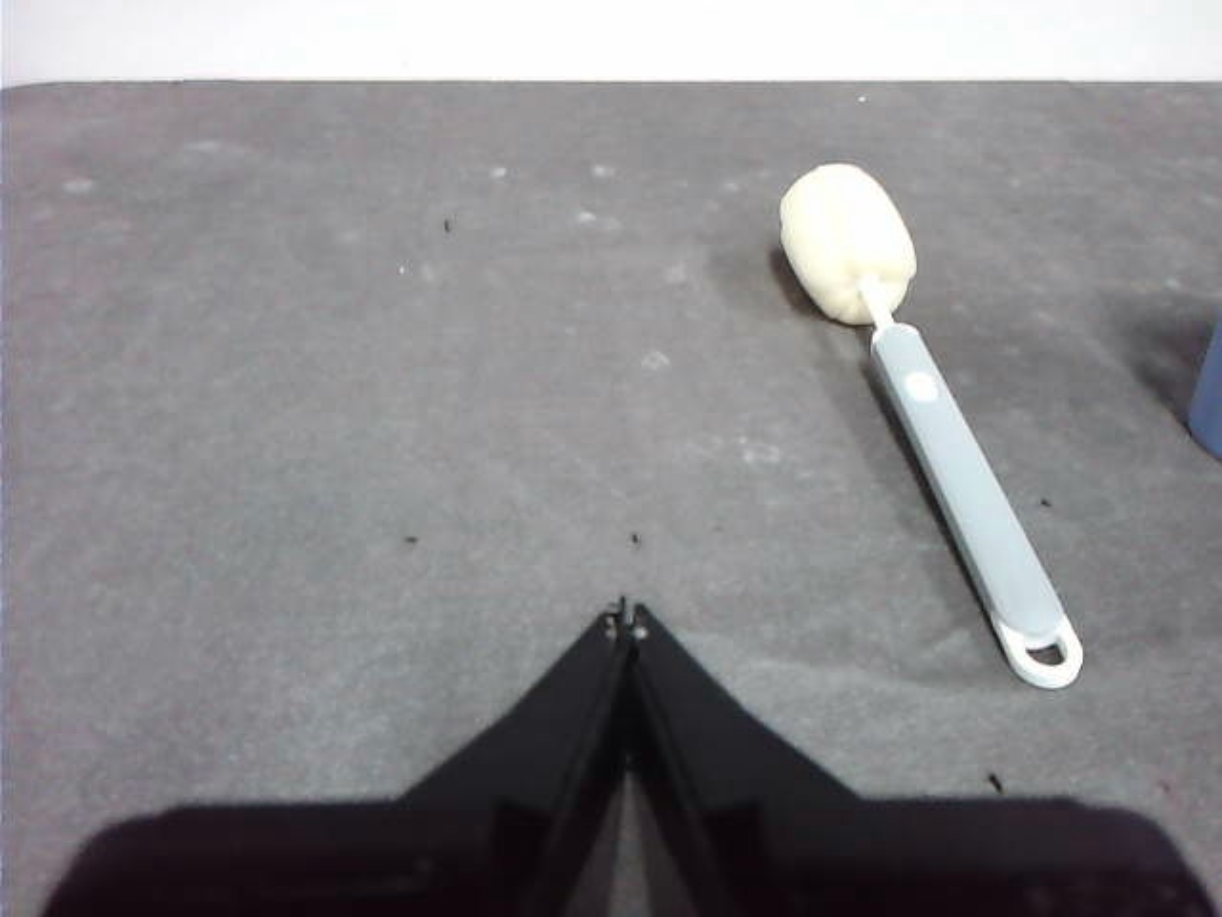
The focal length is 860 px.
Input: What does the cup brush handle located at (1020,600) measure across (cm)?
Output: 1.9
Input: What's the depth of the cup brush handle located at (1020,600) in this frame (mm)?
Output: 252
